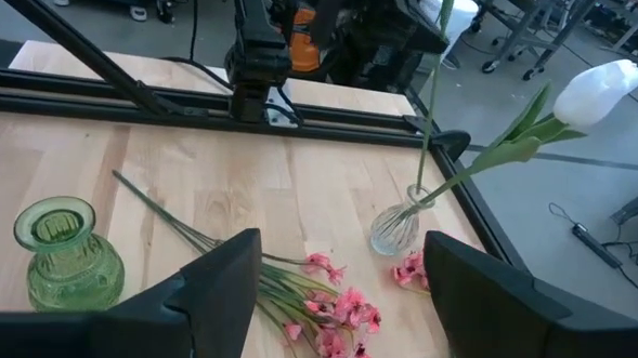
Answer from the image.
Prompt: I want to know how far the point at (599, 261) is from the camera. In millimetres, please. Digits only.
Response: 1997

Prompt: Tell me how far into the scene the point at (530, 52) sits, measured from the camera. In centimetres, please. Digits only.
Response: 396.5

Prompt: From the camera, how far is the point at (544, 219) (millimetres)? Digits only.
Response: 2127

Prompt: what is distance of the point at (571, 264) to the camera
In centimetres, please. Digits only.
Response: 191.5

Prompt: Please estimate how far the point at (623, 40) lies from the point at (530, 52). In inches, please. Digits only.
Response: 80.5

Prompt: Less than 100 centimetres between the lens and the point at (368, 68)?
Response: no

